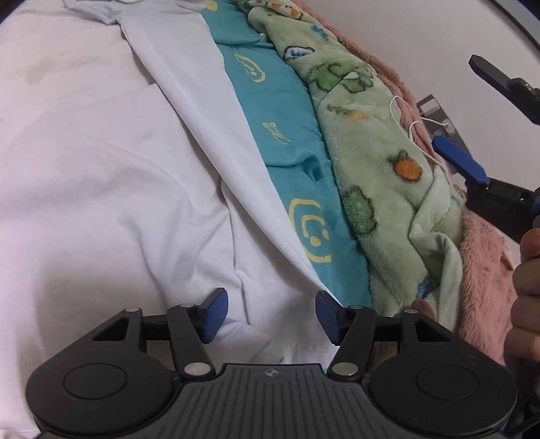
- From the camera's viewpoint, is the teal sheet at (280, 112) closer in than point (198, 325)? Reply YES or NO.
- NO
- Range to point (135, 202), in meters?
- 0.127 meters
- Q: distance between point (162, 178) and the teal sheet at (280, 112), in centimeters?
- 29.8 centimeters
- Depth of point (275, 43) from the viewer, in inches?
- 18.7 inches
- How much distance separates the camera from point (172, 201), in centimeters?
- 13.9 centimeters
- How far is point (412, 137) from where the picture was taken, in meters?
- 0.419 meters
